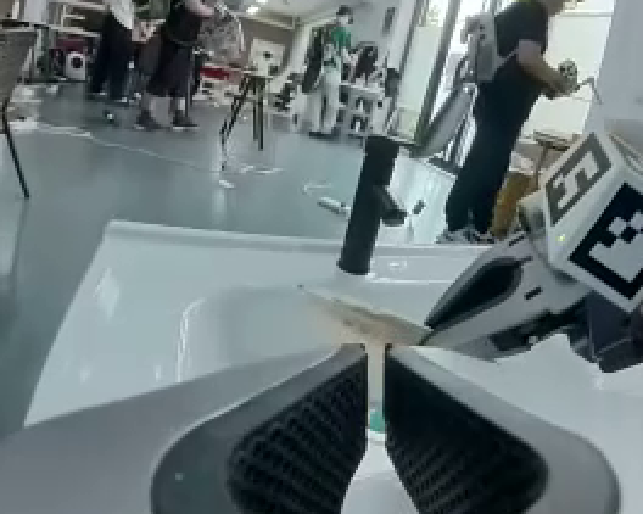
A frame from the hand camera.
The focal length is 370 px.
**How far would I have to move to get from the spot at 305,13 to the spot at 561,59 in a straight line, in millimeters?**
About 4304 mm apart.

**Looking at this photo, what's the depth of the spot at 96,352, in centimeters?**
The spot at 96,352 sits about 27.8 cm away.

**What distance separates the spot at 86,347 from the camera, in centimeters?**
27.8 cm, roughly.

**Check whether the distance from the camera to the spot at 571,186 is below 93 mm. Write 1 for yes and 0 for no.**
0

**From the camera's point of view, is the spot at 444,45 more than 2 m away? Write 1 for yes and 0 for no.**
1

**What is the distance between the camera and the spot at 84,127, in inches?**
The depth is 100.3 in.

